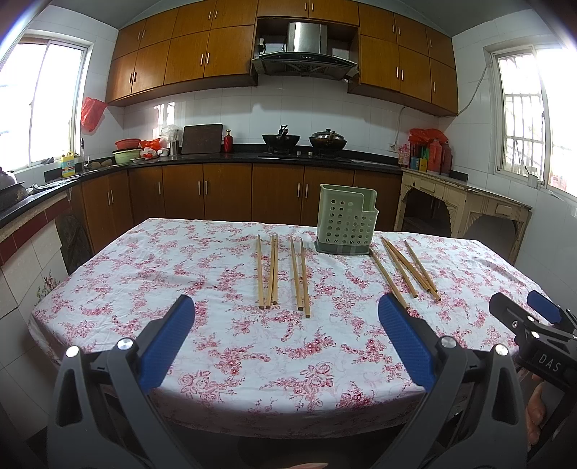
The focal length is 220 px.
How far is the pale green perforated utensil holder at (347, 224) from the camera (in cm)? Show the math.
Actual span ≈ 13.2 cm
Opposite edges: (317, 218), (375, 224)
Span in pixels = √((375 − 317)² + (224 − 218)²) = 58 px
Depth = focal length × actual span / span in pixels = 220 × 13.2 / 58 = 50.1 cm
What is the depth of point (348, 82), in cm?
174.4
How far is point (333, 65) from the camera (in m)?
1.377
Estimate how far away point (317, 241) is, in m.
0.515
